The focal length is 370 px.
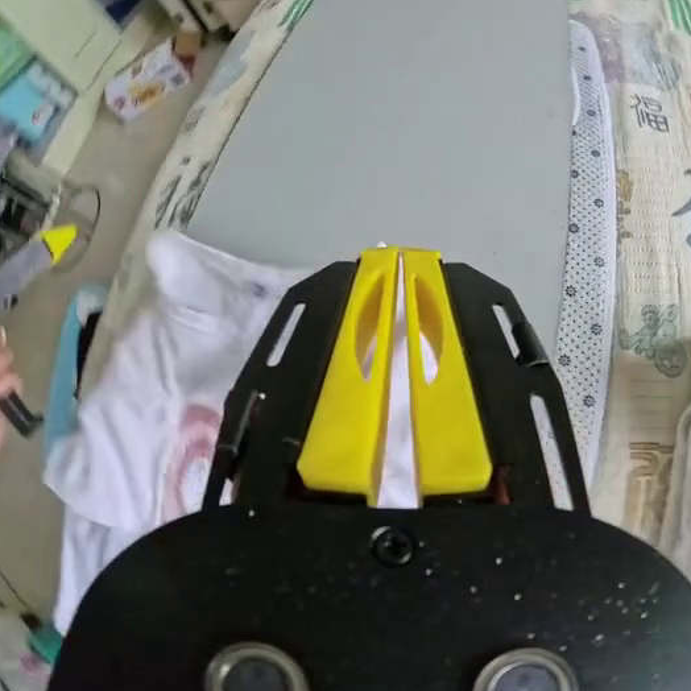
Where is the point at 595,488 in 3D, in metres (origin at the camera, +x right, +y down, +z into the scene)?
(0.205, 0.134, 0.266)

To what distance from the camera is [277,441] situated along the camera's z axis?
0.240ft

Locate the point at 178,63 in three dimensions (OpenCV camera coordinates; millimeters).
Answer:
(-743, -1095, 1167)

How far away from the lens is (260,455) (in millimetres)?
72

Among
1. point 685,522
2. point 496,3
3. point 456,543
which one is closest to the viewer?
point 456,543

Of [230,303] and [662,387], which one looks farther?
[230,303]

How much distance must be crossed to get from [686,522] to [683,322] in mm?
183

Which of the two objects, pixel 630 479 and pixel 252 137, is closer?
pixel 630 479

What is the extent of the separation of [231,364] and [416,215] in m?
0.248

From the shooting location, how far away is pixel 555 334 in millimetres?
294

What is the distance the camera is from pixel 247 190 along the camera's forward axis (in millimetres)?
434

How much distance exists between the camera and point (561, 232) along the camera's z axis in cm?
30.1

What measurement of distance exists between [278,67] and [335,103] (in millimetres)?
155

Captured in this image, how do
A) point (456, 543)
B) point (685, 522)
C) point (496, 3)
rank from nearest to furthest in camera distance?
point (456, 543) < point (685, 522) < point (496, 3)

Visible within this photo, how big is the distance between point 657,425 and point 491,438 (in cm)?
31.0

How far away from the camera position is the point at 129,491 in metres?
0.425

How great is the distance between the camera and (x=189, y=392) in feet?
1.339

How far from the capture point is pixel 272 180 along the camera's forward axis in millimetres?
423

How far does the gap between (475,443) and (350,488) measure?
25mm

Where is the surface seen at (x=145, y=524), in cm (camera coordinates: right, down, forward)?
(-24.4, 22.4, 40.5)

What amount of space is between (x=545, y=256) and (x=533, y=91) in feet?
0.713

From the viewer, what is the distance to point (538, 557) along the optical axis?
0.047 meters
